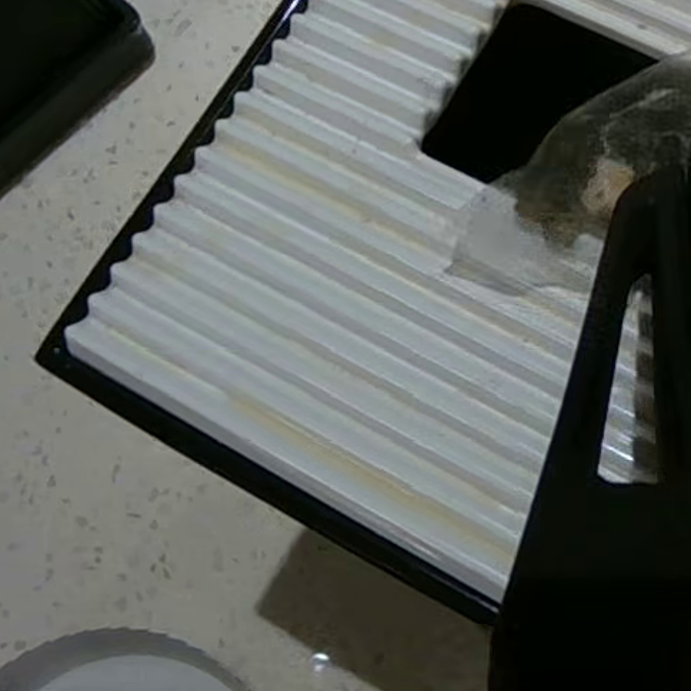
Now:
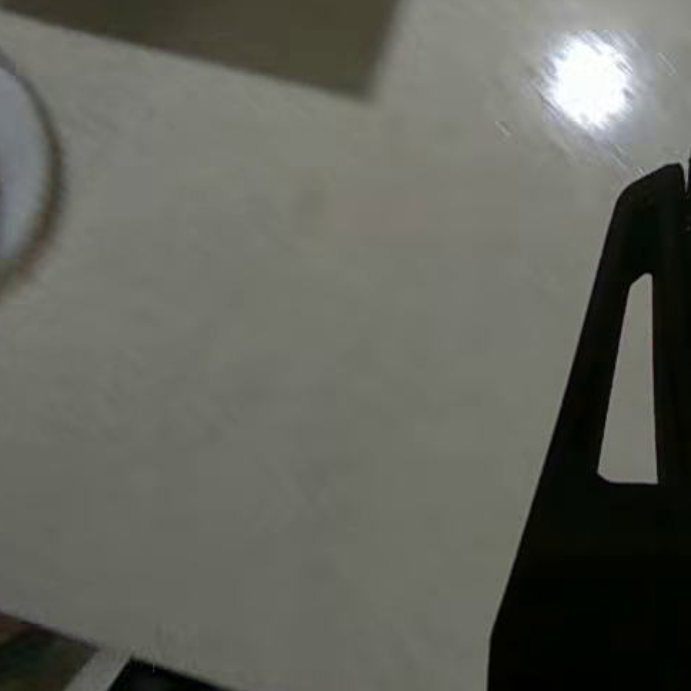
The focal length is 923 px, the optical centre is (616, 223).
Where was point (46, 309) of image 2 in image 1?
out of view
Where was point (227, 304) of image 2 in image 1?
out of view
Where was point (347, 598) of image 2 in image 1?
out of view
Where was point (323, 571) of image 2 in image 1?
out of view
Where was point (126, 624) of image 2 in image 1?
out of view
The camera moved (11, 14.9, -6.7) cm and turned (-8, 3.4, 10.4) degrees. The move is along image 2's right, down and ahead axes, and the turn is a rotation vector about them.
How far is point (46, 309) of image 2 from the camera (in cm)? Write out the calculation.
Match in image 1: out of view, so can't triangulate
Estimated depth ~ 31.1 cm
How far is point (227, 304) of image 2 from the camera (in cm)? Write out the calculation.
Match in image 1: out of view, so can't triangulate
Estimated depth ~ 31.7 cm
